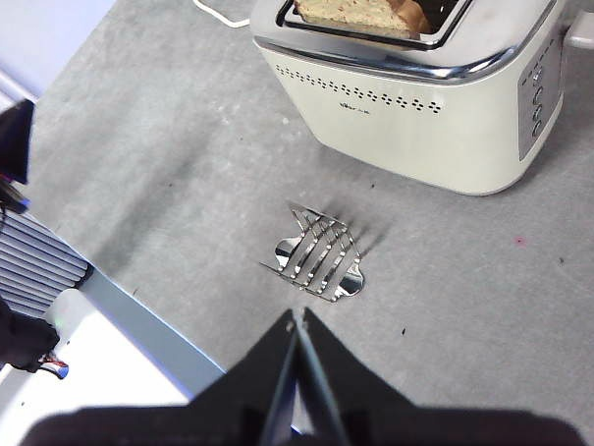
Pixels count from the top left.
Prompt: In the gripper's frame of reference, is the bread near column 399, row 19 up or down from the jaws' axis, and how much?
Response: The up/down offset of the bread near column 399, row 19 from the tool axis, in the gripper's frame, is 10.0 cm up.

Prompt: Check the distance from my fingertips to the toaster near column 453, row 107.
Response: approx 24.8 cm

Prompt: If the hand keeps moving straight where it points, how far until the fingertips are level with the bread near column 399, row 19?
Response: 23.8 cm or so.

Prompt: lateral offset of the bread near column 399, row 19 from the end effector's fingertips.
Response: Roughly 6.9 cm to the right for the bread near column 399, row 19.

